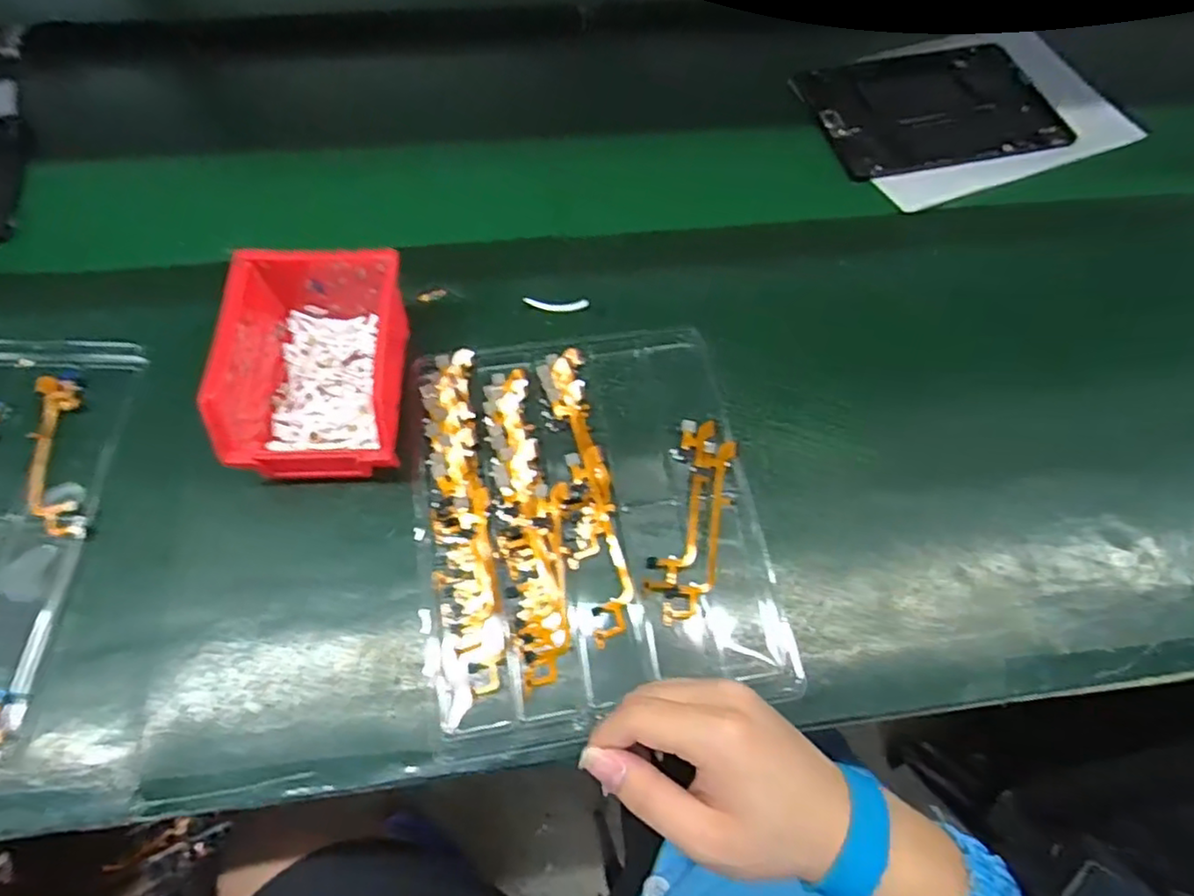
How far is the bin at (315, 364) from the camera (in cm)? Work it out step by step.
Edges: (302, 251), (302, 479)
Physical size: about 15.2 cm
Size in pixels = 479 - 251 = 228 px
Focal length: about 640 px
Distance = focal length * physical size / size in pixels = 640 * 15.2 / 228 = 42.7 cm
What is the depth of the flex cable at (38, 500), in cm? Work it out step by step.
Edges: (51, 375), (57, 537)
Physical size: about 10.9 cm
Size in pixels = sqrt((57 - 51)^2 + (537 - 375)^2) = 162 px
Distance = focal length * physical size / size in pixels = 640 * 10.9 / 162 = 43.1 cm
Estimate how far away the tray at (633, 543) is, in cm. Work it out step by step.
Edges: (555, 342), (555, 743)
Physical size: about 26.6 cm
Size in pixels = 743 - 342 = 401 px
Distance = focal length * physical size / size in pixels = 640 * 26.6 / 401 = 42.5 cm
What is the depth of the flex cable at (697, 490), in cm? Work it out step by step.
Edges: (707, 420), (667, 584)
Physical size: about 11.3 cm
Size in pixels = sqrt((707 - 667)^2 + (584 - 420)^2) = 169 px
Distance = focal length * physical size / size in pixels = 640 * 11.3 / 169 = 42.8 cm
